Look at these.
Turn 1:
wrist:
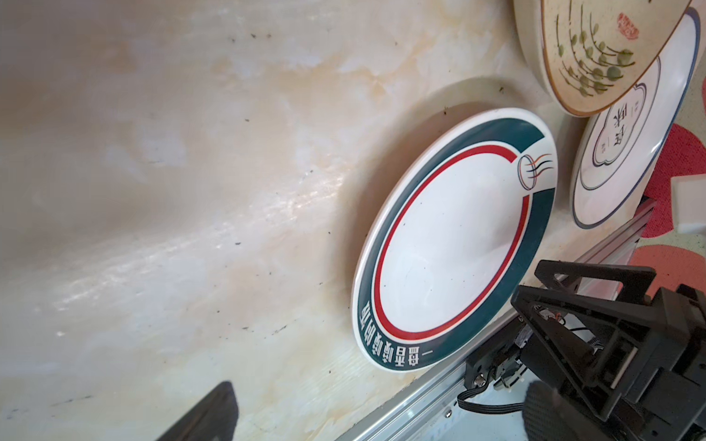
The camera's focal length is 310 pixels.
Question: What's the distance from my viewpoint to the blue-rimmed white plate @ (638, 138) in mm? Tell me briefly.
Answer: About 293 millimeters from the camera.

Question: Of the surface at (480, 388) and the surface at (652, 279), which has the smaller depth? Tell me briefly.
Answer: The surface at (652, 279), by the look of it.

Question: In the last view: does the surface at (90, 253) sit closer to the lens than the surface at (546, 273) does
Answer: yes

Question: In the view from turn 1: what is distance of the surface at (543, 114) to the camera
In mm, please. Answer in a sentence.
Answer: Its depth is about 210 millimeters.

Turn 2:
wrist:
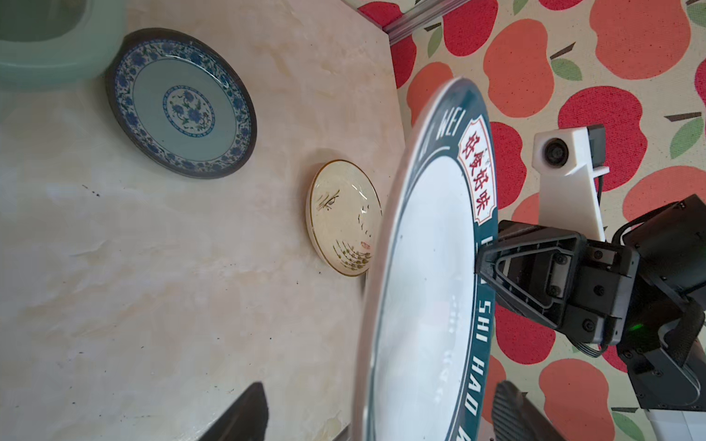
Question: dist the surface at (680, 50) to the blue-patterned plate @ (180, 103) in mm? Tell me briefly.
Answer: About 760 millimeters.

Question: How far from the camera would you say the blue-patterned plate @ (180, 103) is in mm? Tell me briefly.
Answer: Close to 361 millimeters.

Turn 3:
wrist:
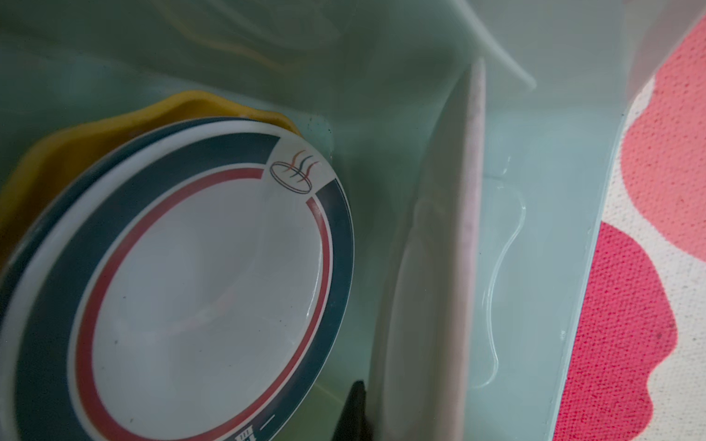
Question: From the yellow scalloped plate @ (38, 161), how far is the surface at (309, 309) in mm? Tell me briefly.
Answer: Looks like 152 millimeters.

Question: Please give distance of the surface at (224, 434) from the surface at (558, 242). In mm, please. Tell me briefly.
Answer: About 220 millimeters, straight-line.

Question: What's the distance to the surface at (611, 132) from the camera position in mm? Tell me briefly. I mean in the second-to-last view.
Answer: Roughly 541 millimeters from the viewpoint.

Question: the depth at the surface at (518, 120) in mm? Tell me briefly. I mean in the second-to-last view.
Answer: Estimated at 641 millimeters.

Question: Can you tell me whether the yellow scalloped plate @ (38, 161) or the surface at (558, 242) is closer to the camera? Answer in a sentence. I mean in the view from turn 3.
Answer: That's the yellow scalloped plate @ (38, 161).

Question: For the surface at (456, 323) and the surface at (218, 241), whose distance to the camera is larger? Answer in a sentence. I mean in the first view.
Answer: The surface at (456, 323) is further away.

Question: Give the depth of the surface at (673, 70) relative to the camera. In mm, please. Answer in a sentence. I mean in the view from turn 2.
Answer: I'd say 480 millimeters.

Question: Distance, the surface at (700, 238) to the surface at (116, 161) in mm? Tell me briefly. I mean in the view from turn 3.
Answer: About 286 millimeters, straight-line.

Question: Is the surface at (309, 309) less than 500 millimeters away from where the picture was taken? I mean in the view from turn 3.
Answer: yes

